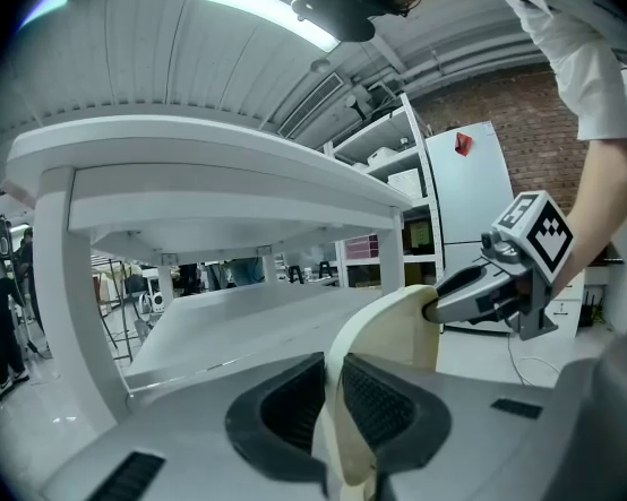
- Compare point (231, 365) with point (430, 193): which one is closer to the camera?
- point (231, 365)
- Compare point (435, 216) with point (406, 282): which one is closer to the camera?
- point (435, 216)
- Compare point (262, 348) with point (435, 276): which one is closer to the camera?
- point (262, 348)
